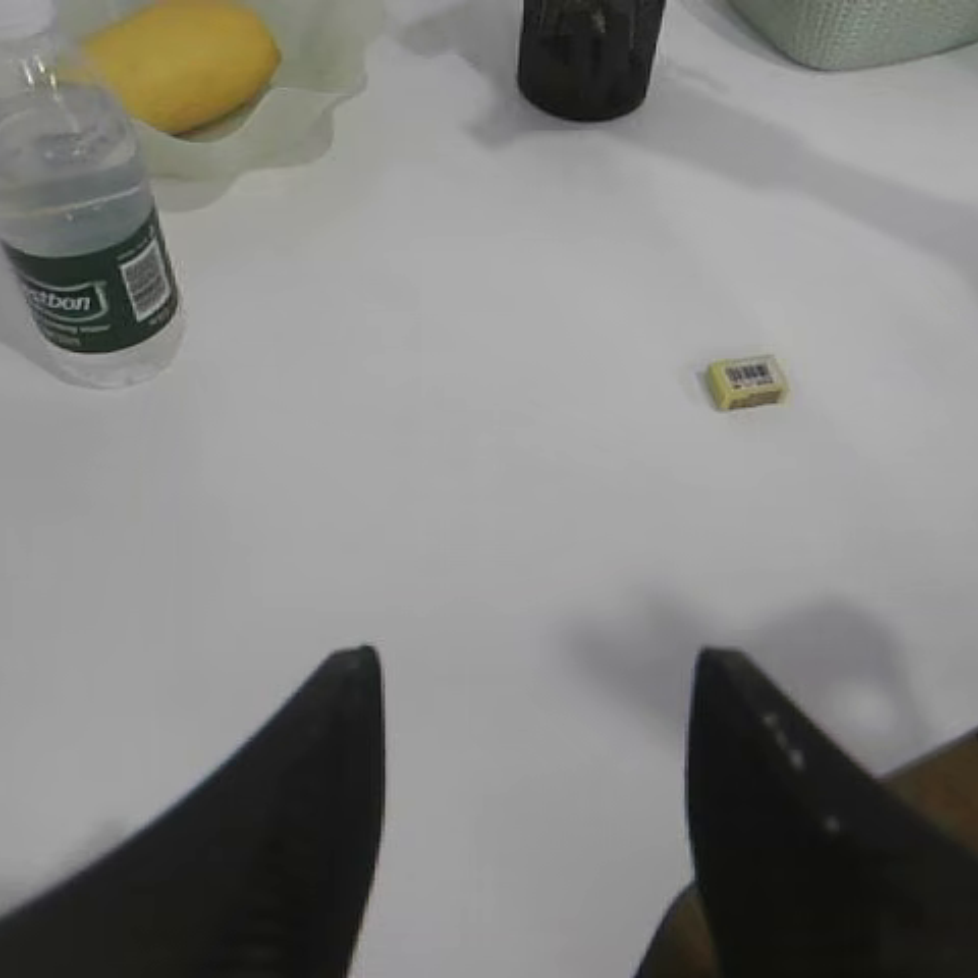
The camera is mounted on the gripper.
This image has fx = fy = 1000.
Tracing a straight line with your finger from the bottle at x=45, y=133 toward the yellow eraser, do you move left or right?
1: right
2: left
Answer: 1: right
To make the bottle at x=45, y=133 bump the yellow eraser by a sideways shove, should the shove go leftward or rightward, as the camera sees it?
1: rightward
2: leftward
Answer: 1: rightward
